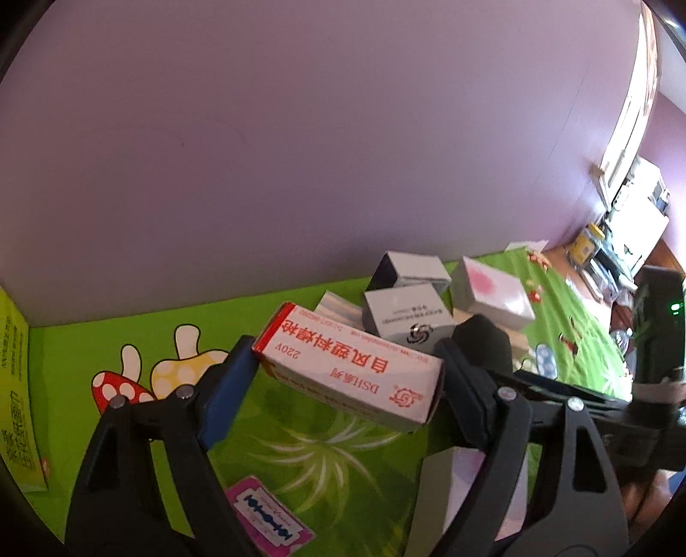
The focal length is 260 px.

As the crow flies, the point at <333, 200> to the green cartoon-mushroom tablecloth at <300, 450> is 153mm.
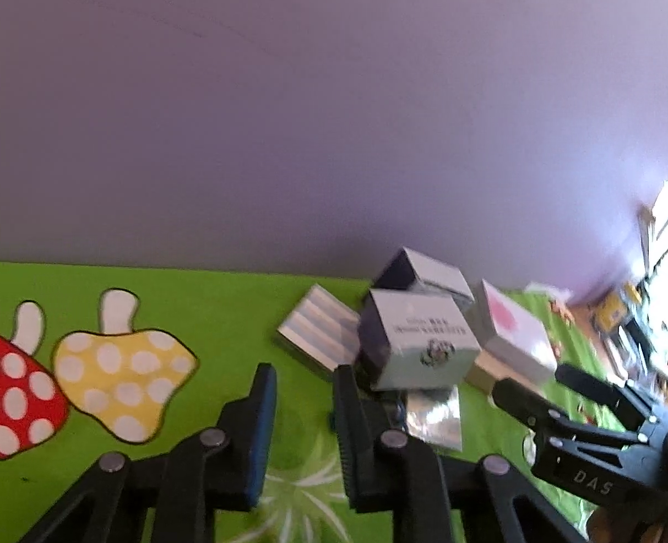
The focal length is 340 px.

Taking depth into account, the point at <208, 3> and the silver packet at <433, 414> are 214mm apart.
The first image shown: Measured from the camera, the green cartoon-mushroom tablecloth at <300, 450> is 121mm away.
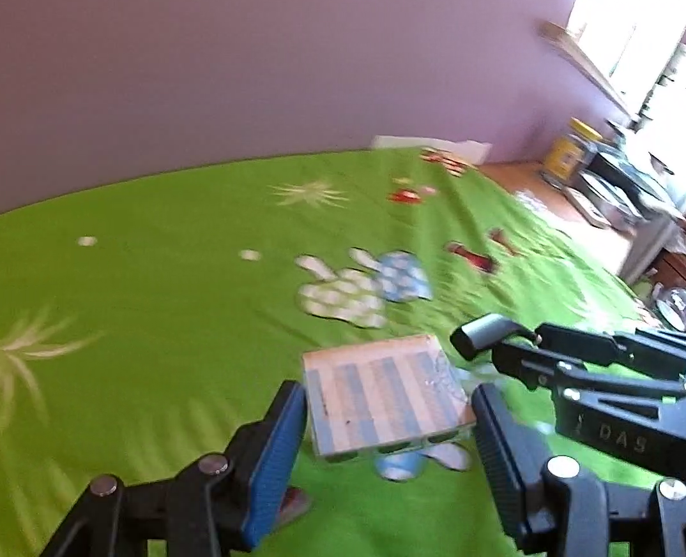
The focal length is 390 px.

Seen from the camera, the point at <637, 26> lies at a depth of 674mm.
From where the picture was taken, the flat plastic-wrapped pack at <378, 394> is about 116mm away.
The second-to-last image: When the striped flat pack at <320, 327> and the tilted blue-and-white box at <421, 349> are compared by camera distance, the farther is the striped flat pack.
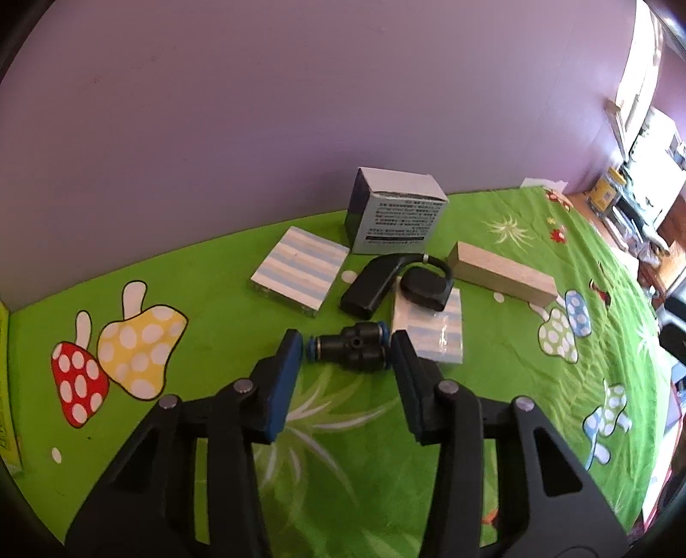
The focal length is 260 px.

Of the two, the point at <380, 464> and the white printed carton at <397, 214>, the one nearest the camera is the point at <380, 464>.
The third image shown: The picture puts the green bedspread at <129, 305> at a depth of 188mm.
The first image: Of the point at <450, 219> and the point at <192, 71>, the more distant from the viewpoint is the point at <450, 219>.
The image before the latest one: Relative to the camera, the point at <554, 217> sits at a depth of 555mm.
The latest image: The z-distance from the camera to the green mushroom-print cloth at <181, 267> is 138mm.
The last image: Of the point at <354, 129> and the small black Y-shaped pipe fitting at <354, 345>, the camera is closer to the small black Y-shaped pipe fitting at <354, 345>.
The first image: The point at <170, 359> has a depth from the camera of 133mm.
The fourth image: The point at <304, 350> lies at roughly 123mm from the camera.
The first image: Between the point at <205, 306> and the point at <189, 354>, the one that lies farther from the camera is the point at <205, 306>.
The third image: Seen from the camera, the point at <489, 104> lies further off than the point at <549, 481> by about 466mm.
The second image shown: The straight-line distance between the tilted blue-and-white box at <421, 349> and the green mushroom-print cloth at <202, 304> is 106mm.
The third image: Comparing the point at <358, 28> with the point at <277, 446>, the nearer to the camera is the point at <277, 446>.
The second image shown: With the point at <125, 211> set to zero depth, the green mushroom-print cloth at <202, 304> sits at 27mm.
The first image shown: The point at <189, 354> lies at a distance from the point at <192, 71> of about 158mm.
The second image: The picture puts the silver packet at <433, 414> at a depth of 169mm.
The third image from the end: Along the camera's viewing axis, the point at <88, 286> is 130mm out.
